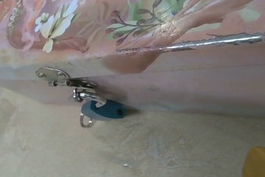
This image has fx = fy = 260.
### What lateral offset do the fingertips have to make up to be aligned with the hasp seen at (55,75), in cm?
3.0 centimeters left

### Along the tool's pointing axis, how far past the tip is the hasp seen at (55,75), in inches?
Around 2.0 inches

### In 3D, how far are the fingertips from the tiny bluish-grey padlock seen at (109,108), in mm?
Around 81 millimeters

